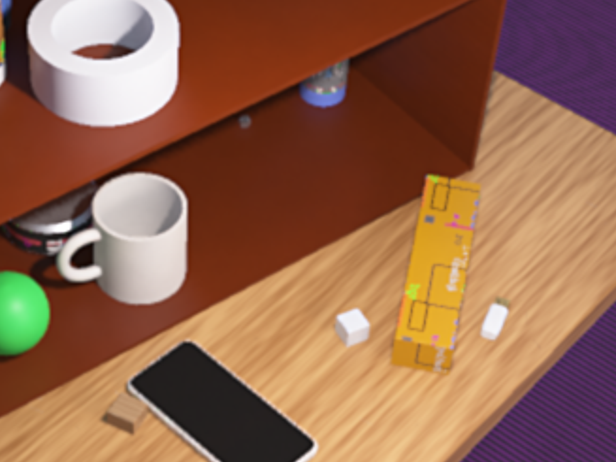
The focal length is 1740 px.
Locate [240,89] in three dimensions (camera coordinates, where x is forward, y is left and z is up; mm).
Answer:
(1310, 51, 106)

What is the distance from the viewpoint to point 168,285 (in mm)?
1435

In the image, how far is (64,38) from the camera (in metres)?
1.312

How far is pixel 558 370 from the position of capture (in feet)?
8.725

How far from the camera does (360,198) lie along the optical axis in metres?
1.539

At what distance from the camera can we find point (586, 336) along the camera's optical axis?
2.710m

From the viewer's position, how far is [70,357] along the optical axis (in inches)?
54.79

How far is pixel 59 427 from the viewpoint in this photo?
1.349 meters

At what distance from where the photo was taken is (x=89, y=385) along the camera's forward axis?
1380mm
